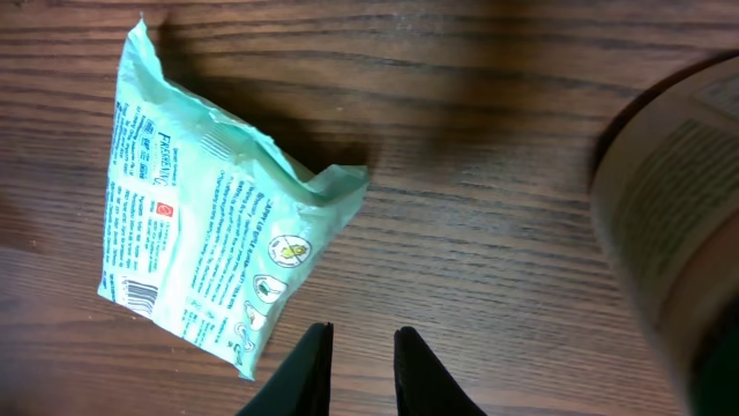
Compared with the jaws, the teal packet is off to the left.
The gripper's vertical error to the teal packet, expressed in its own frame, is 2 centimeters up.
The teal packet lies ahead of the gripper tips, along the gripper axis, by 3 centimeters.
